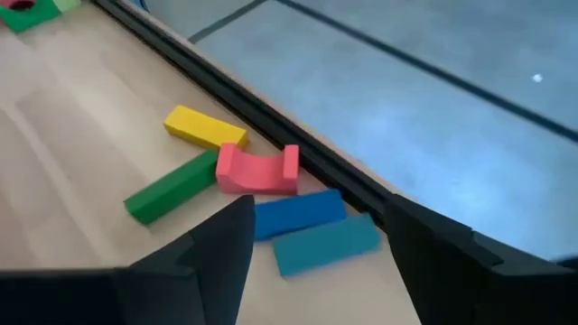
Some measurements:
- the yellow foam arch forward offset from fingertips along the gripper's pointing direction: No yellow foam arch in view.
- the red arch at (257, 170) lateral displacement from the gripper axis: 0.037 m left.
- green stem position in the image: Not visible.
